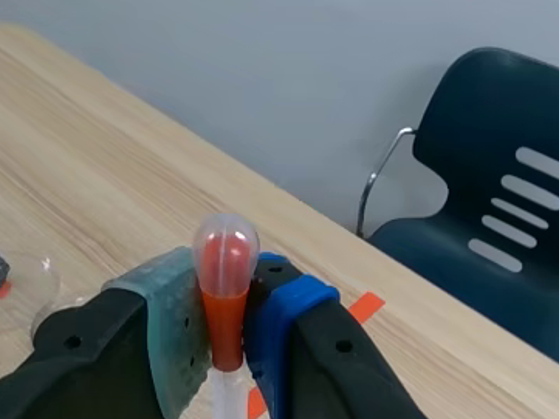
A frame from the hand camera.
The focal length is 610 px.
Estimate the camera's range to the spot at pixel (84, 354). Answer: Roughly 82 millimeters from the viewpoint.
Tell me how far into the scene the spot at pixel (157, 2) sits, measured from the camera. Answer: The camera is 1057 millimeters from the spot at pixel (157, 2).
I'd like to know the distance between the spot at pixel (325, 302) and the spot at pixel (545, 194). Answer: Looks like 1050 millimeters.
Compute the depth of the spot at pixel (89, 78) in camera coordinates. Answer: Roughly 795 millimeters from the viewpoint.
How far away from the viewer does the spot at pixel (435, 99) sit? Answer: The depth is 1040 millimeters.
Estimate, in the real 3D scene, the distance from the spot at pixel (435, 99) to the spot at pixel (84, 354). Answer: The distance is about 1022 millimeters.
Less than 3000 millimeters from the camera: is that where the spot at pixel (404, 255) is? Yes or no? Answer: yes
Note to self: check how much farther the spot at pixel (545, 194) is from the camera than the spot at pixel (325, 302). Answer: Around 946 millimeters, I think.
